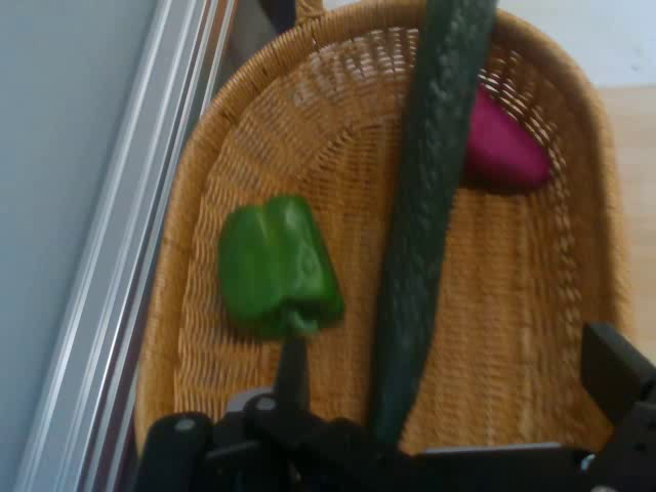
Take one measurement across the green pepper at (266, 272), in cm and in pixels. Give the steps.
Real span ≈ 6.8 cm
Endpoints: (219, 288), (327, 254)
Span in pixels = √((327 - 219)² + (288 - 254)²) = 113 px
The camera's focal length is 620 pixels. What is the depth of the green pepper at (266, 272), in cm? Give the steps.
Depth = focal length · real span / span in pixels = 620 · 6.8 / 113 = 37.3 cm
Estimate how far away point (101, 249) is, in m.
0.527
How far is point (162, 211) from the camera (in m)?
0.532
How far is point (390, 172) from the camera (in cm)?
42.7
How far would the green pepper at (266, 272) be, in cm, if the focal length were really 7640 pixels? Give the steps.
Depth = focal length · real span / span in pixels = 7640 · 6.8 / 113 = 459.8 cm
